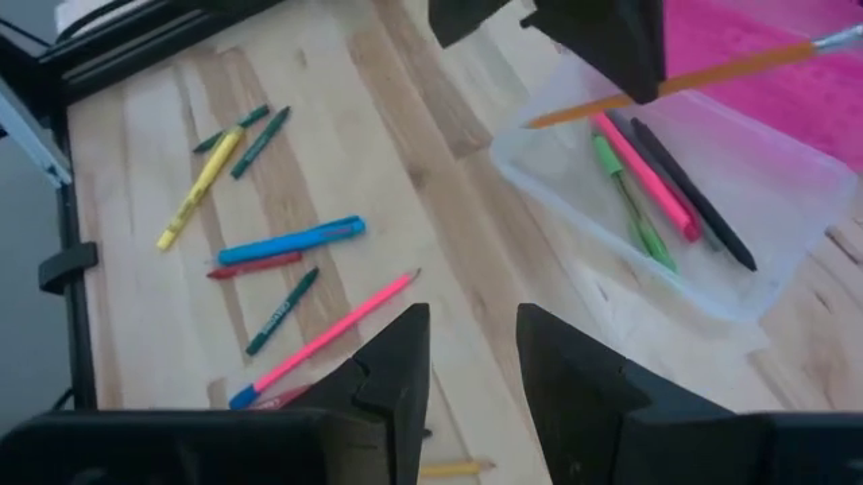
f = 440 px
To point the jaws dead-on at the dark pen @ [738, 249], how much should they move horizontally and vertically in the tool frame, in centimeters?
20.4 cm to the right, 5.4 cm down
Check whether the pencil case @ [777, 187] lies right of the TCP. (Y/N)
Y
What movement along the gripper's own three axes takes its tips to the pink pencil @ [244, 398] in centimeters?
15.6 cm to the left, 17.4 cm down, 17.9 cm forward
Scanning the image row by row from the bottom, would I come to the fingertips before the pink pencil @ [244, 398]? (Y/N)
N
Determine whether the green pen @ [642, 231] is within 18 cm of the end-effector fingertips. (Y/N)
N
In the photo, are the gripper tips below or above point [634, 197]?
below
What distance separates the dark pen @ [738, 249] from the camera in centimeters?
30.5 cm
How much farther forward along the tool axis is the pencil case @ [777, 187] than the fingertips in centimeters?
22.0 cm
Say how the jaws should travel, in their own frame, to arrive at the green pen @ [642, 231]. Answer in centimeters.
14.6 cm to the right, 4.8 cm down, 21.3 cm forward
